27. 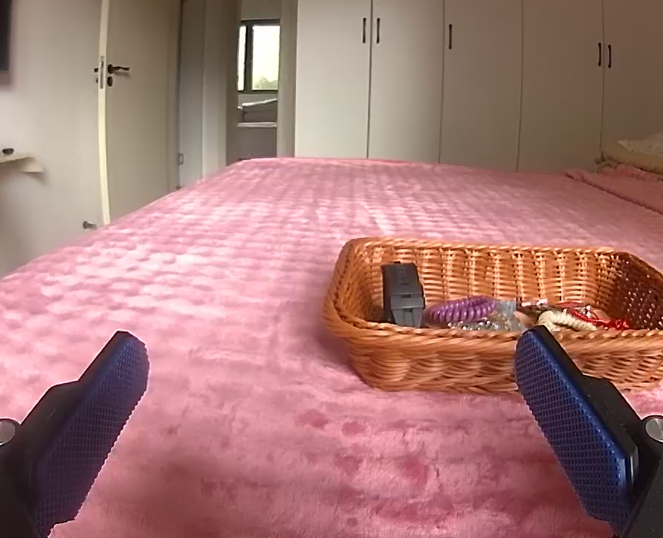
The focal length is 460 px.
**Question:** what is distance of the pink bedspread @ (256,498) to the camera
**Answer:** 20.7 cm.

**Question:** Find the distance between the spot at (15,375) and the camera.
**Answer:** 27.0 cm.

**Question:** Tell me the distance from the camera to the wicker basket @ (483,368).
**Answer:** 28.1 cm.

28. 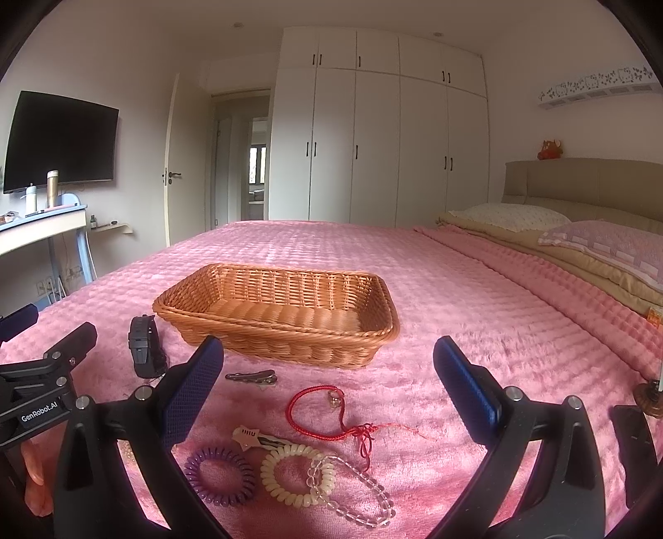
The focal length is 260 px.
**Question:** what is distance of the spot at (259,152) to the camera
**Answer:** 414.0 cm.

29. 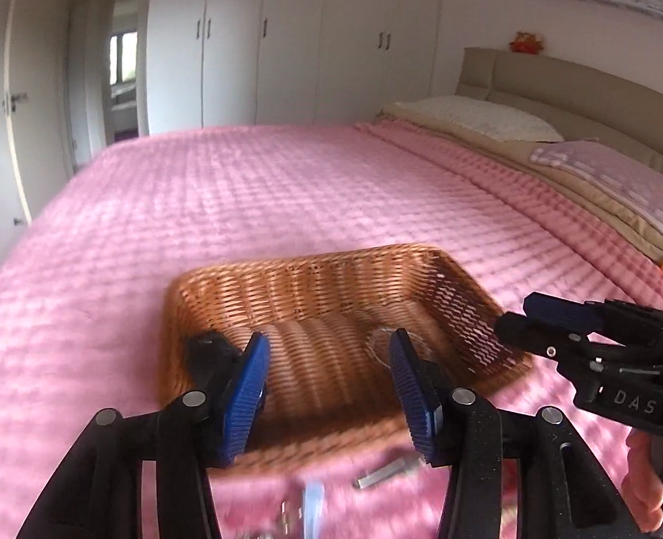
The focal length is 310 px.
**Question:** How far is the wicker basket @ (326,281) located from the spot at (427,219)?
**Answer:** 32.4 cm.

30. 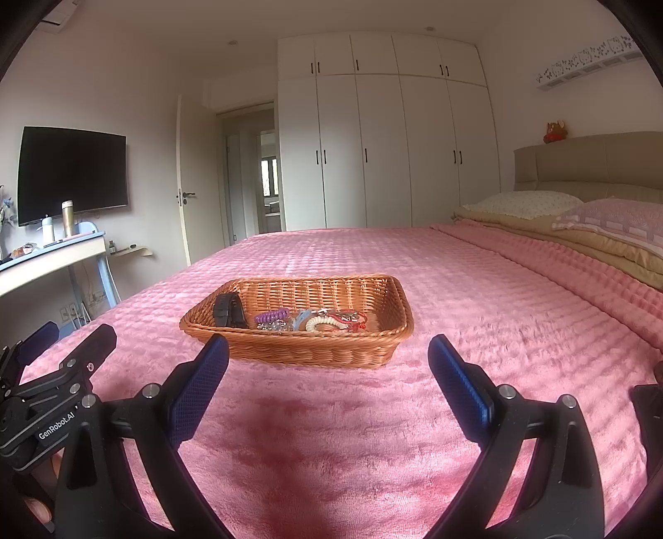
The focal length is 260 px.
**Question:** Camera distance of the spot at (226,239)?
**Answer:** 308.3 cm.

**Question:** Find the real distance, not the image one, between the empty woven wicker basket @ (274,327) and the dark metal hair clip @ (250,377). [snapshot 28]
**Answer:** 6.2 cm.

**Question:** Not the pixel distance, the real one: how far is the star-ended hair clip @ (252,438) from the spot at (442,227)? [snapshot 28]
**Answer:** 159.0 cm.

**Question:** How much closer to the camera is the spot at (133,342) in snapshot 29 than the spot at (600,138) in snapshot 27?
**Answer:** 179.7 cm.

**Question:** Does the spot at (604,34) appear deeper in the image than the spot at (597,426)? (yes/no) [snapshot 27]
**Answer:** Yes.

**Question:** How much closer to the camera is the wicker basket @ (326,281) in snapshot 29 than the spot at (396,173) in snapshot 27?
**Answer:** 90.6 cm.

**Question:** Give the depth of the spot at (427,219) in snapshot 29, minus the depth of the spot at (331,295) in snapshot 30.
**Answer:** 13.4 cm.

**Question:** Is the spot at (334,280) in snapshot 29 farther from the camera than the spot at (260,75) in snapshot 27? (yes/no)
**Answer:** No.

